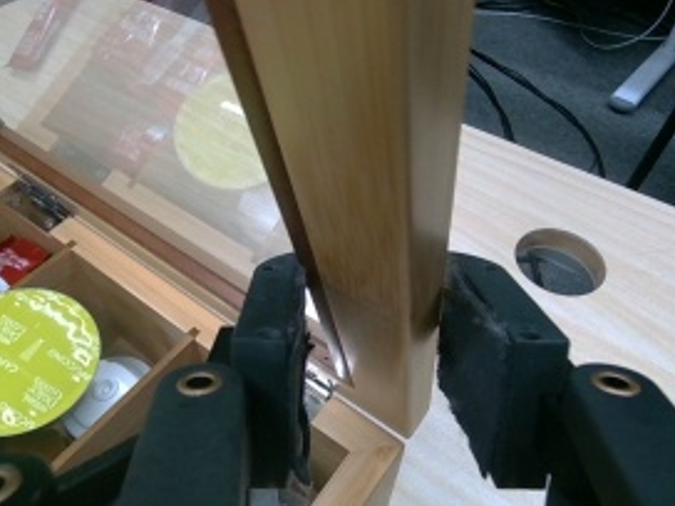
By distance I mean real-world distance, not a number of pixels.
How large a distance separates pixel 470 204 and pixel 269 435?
0.292 m

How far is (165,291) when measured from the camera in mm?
198

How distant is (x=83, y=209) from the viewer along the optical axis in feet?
0.730

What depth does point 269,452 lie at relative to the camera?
6.8cm

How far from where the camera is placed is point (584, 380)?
0.068m

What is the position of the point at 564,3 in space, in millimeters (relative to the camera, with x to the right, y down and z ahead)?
(792, -871, 1900)

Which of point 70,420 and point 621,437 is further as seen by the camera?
point 70,420

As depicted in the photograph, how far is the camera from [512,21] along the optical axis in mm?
1877

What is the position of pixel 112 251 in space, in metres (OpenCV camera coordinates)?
(-0.088, 0.000, 0.210)

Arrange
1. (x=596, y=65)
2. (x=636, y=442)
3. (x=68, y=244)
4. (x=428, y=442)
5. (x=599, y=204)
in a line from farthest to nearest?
(x=596, y=65)
(x=599, y=204)
(x=428, y=442)
(x=68, y=244)
(x=636, y=442)

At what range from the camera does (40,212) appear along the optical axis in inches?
8.96

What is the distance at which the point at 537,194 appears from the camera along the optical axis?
34.8 cm

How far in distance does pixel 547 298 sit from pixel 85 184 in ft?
0.777

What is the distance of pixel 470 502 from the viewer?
8.76 inches

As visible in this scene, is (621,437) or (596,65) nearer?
(621,437)

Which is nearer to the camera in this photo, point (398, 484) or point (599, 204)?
point (398, 484)

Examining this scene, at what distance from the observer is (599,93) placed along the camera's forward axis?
5.206ft

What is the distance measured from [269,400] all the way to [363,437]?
0.104m

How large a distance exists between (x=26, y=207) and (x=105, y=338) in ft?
0.218

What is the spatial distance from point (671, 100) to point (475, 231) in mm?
1586

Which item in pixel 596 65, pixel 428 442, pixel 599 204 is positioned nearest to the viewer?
pixel 428 442

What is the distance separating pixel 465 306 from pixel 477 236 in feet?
0.807

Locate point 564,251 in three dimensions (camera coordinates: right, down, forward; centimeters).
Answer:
(13.4, -0.1, 32.1)
